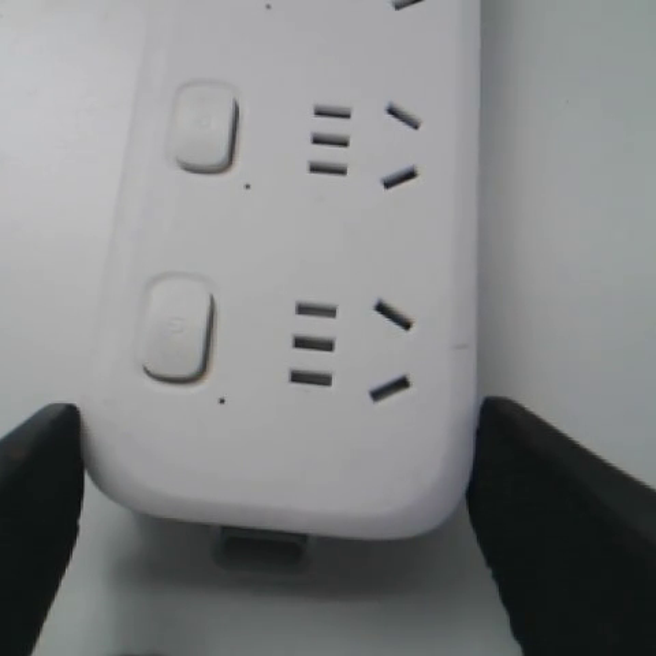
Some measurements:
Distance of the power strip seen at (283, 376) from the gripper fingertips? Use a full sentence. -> Measured from the fingertips, the power strip seen at (283, 376) is 26 mm away.
